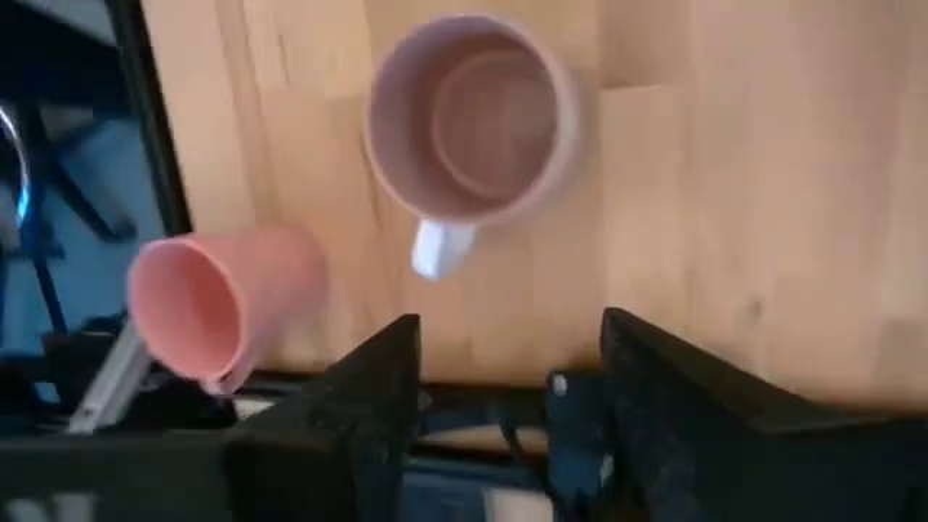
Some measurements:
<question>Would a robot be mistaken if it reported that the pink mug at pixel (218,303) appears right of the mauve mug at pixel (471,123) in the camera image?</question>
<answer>yes</answer>
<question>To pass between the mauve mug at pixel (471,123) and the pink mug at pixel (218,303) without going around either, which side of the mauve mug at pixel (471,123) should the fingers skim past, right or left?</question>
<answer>left</answer>
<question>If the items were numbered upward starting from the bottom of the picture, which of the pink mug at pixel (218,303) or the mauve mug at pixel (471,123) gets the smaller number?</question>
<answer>the pink mug</answer>
